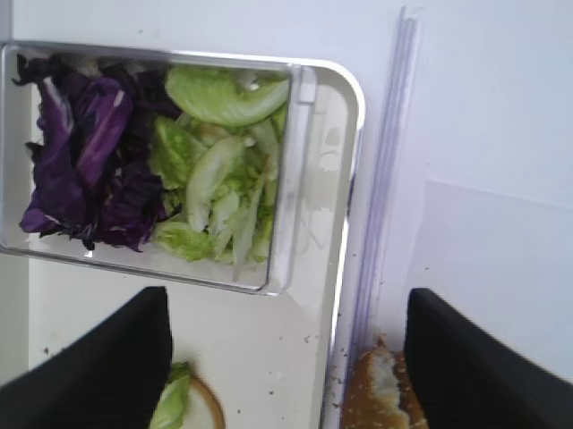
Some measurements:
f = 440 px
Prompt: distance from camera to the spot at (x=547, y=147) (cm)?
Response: 27.2 cm

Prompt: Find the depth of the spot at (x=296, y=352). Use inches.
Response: 12.6 in

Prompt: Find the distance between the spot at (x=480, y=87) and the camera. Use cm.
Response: 27.4 cm

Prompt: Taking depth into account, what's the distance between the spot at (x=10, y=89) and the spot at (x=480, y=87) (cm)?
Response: 30.1 cm

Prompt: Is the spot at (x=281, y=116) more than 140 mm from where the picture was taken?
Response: Yes

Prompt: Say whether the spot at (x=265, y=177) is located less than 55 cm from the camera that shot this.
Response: Yes

